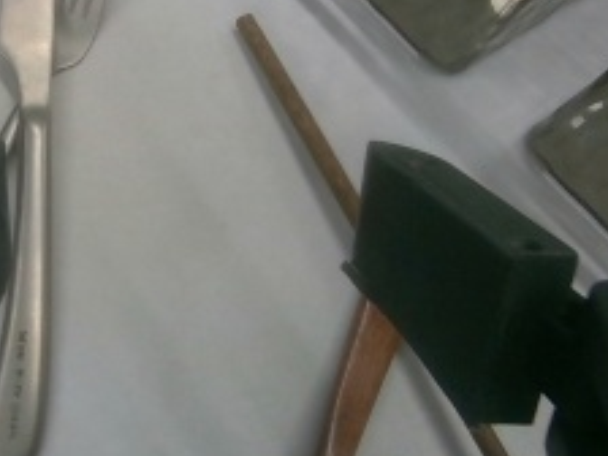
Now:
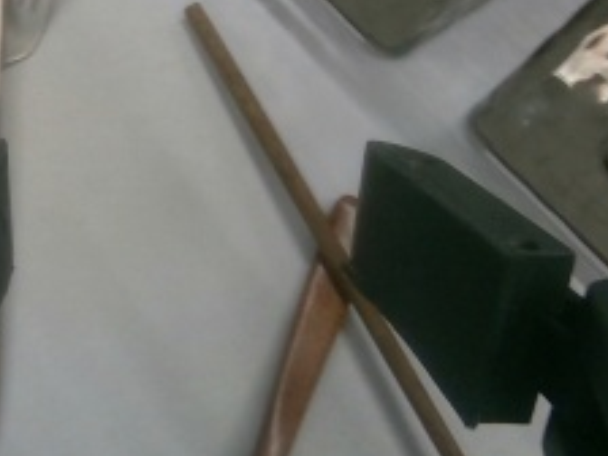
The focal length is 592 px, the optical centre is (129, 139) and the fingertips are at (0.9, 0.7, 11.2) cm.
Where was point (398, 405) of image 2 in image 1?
[455, 431]
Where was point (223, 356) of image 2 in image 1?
[275, 375]
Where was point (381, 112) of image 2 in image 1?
[435, 129]
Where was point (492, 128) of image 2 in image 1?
[552, 150]
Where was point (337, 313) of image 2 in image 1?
[391, 336]
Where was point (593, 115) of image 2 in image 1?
out of view
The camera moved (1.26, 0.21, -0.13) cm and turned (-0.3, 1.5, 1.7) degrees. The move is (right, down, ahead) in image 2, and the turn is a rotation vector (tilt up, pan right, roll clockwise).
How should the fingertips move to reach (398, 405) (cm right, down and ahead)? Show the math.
Same point in image 1: (455, 431)
Lens distortion: small
Without the rotation = (455, 431) rotated by (0.3, -1.5, -1.7) degrees = (443, 414)
Parallax in x = 443 - 398 = 45 px
Pixels from centre = 443 - 129 = 314 px
Depth = (focal length * move right - pixels from centre * move ahead) / parallax = (592 * 1.26 - 314 * (-0.13)) / 45 = (745.92 - (-40.82)) / 45 = 786.74 / 45 = 17.5 cm
Right of the camera = (x - centre x) * depth / focal length = (398 - 129) * 17.5 / 592 = 8.0 cm
Down from the camera = (y - centre y) * depth / focal length = (405 - 139) * 17.5 / 592 = 7.9 cm
From the fingertips = (right, down, depth) - fingertips = (8.0, 7.9, 17.5) - (0.9, 0.7, 11.2) = (7.1, 7.2, 6.3) cm
Between the fingers? no
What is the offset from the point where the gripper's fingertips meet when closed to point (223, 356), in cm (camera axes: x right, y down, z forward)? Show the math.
Same point in image 1: (275, 375)
Lens distortion: small
Without the rotation = (275, 375) rotated by (0.3, -1.5, -1.7) degrees = (265, 366)
Parallax in x = 265 - 223 = 42 px
Pixels from centre = 265 - 129 = 136 px
Depth = (focal length * move right - pixels from centre * move ahead) / parallax = (592 * 1.26 - 136 * (-0.13)) / 42 = (745.92 - (-17.68)) / 42 = 763.6 / 42 = 18.2 cm
Right of the camera = (x - centre x) * depth / focal length = (223 - 129) * 18.2 / 592 = 2.9 cm
Down from the camera = (y - centre y) * depth / focal length = (356 - 139) * 18.2 / 592 = 6.7 cm
From the fingertips = (right, down, depth) - fingertips = (2.9, 6.7, 18.2) - (0.9, 0.7, 11.2) = (2.0, 6.0, 7.0) cm
Between the fingers? no
